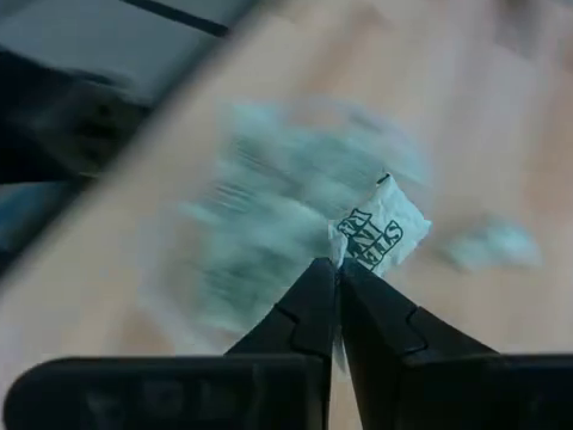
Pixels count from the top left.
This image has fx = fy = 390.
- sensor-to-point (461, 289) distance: 20.5 centimeters.
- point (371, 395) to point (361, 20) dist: 31.5 centimeters.
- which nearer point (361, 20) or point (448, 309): Point (448, 309).
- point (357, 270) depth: 9.5 centimeters.
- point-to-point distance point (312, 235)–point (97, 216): 13.1 centimeters.
